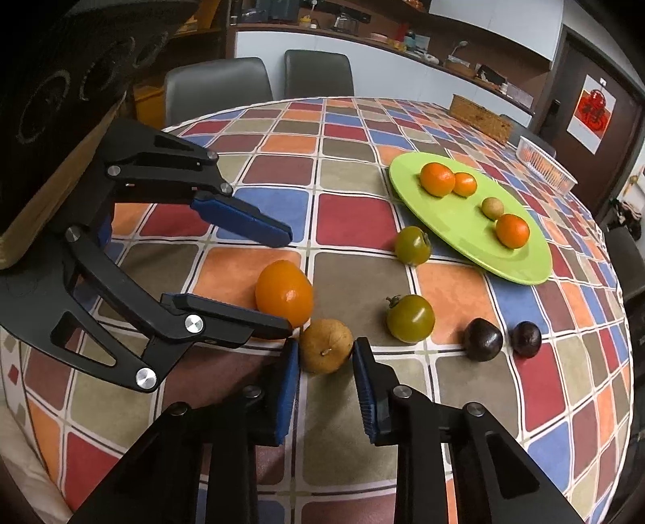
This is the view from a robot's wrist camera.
To grasp the small brown fruit at (325, 342), what opening width is needed? Answer in a sentence.
The span of the small brown fruit at (325, 342) from edge to edge is 24 millimeters.
How far is the small brown fruit at (325, 342) from the green fruit at (410, 315)? Answer in a sentence.
Taking depth into account, the small brown fruit at (325, 342) and the green fruit at (410, 315) are 50 millimeters apart.
I want the one farther from the camera, the green fruit at (410, 315) or the wicker box at (464, 110). Answer in a sentence.
Between the green fruit at (410, 315) and the wicker box at (464, 110), the object deeper in the scene is the wicker box.
